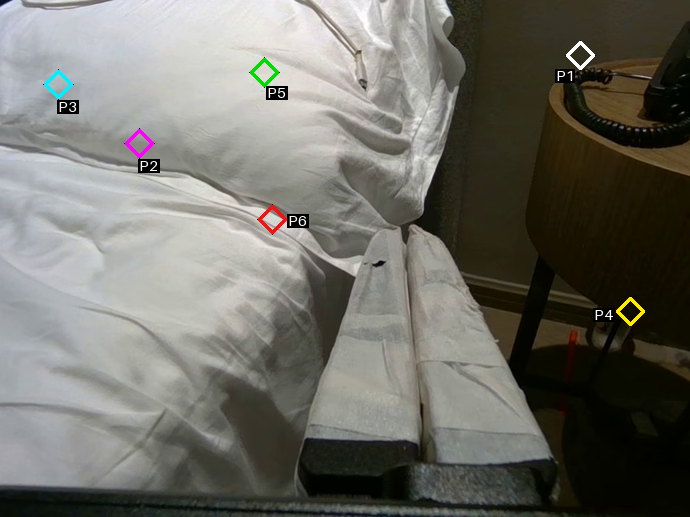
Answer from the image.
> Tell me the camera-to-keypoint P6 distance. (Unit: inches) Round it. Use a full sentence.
The distance from the camera to keypoint P6 is 15 in.
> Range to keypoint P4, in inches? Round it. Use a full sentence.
Along the camera's viewing axis, keypoint P4 is 17 in out.
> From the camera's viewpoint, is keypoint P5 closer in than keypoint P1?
Yes
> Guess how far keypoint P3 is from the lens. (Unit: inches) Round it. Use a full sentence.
Keypoint P3 has a depth from the camera of 18 in.
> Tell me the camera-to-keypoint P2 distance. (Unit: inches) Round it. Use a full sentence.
Keypoint P2 lies at roughly 16 in from the camera.
